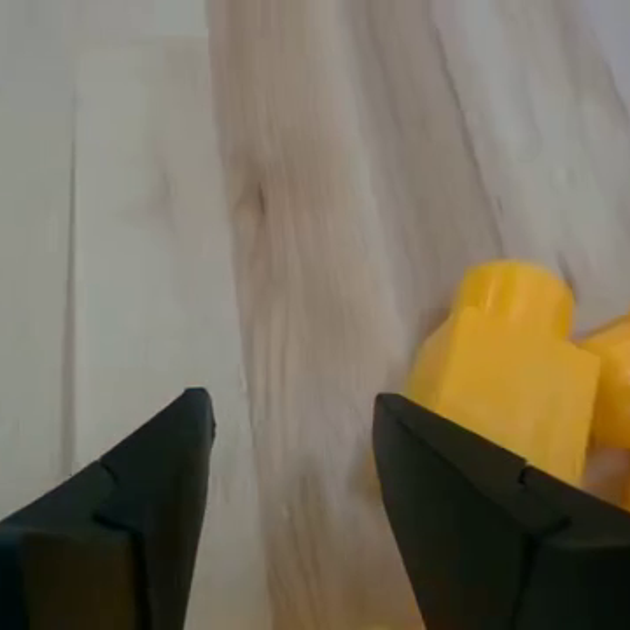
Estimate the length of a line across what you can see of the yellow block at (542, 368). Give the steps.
True size: about 3.3 cm
Opposite edges: (447, 318), (595, 396)
Apparent size = sqrt((595 - 447)^2 + (396 - 318)^2) = 167 px
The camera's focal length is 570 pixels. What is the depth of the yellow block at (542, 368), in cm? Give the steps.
Distance from the camera = focal length * true size / apparent size = 570 * 3.3 / 167 = 11.3 cm
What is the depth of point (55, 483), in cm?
13.8
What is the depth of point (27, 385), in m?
0.146
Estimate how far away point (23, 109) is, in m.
0.175
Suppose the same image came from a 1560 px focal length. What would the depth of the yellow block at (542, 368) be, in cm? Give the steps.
Distance from the camera = focal length * true size / apparent size = 1560 * 3.3 / 167 = 30.8 cm
